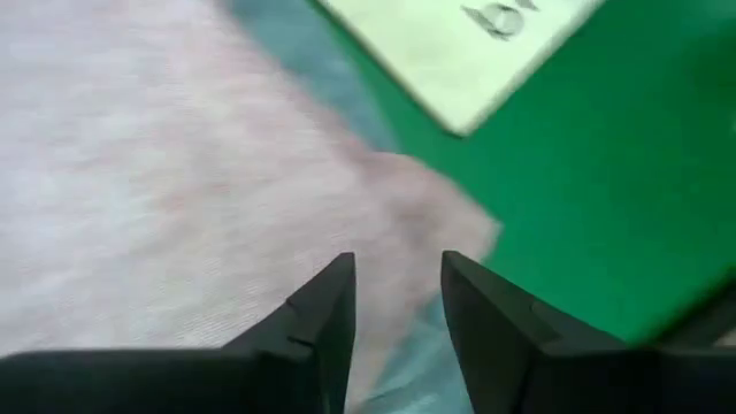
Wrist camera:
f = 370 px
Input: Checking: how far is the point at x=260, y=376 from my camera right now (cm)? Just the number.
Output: 3.5
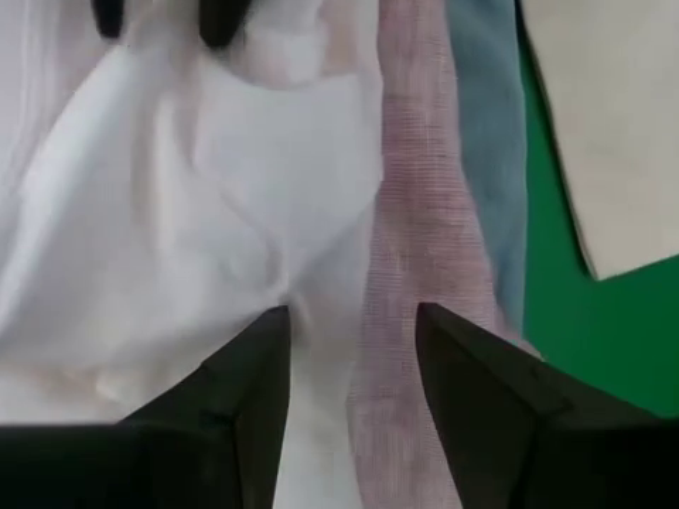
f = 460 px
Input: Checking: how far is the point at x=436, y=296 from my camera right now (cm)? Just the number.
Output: 12.8
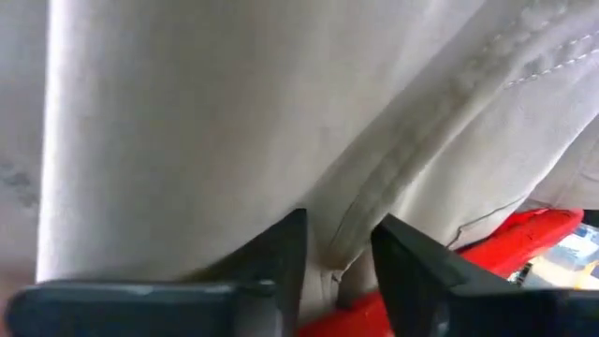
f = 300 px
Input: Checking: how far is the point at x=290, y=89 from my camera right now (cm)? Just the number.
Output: 7.9
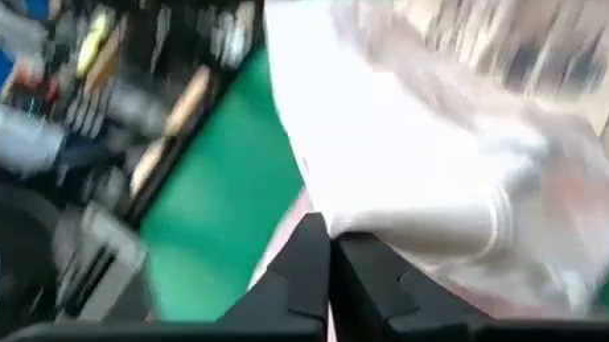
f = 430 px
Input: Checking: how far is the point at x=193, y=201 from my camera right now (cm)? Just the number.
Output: 75.4
